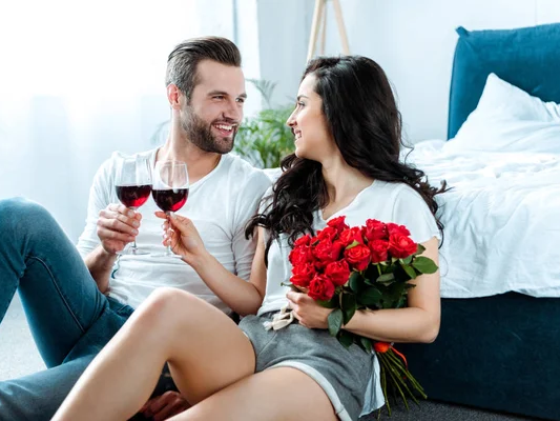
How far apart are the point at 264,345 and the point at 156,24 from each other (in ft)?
8.34

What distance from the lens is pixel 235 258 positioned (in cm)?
207

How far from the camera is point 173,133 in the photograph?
7.25ft

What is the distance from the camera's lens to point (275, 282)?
71.9 inches

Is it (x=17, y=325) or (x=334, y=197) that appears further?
(x=17, y=325)

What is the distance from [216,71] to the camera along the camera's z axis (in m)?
2.16

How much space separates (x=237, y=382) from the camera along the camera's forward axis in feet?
4.78

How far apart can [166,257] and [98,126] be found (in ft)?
5.88

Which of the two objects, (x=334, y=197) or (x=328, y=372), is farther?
(x=334, y=197)

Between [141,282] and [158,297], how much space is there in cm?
60

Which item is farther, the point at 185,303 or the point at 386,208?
the point at 386,208

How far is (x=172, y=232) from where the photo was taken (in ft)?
5.91

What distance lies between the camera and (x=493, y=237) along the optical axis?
1.93 metres

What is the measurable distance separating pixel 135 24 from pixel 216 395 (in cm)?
268

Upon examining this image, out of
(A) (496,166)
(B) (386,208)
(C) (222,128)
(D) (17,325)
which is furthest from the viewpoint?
(D) (17,325)

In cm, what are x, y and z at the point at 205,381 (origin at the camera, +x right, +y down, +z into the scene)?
(-15, 34, 148)

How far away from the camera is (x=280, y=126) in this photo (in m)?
4.03

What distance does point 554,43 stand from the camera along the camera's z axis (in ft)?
12.1

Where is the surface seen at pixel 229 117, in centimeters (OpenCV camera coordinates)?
(-15, -27, 214)

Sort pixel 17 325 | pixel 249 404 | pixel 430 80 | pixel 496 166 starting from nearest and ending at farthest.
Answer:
pixel 249 404 → pixel 496 166 → pixel 17 325 → pixel 430 80

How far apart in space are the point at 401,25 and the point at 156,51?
161 cm

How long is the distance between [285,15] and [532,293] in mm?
3297

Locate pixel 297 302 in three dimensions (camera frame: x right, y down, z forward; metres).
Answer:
(0.04, 0.20, 1.57)
